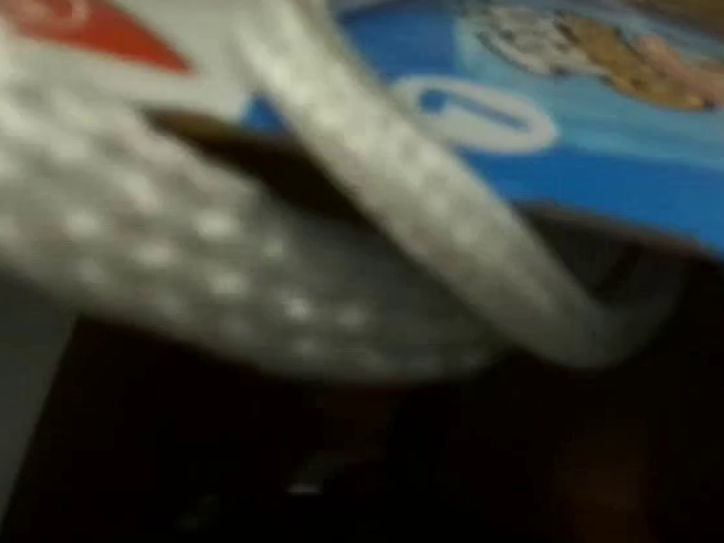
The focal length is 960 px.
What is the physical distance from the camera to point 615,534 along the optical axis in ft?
1.112

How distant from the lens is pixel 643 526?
33.7 cm

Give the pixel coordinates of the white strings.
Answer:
[424, 183]

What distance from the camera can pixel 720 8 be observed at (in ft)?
0.887

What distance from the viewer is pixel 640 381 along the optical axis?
1.045 feet

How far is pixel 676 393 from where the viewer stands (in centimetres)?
31.7

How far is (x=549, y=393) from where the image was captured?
1.076 feet
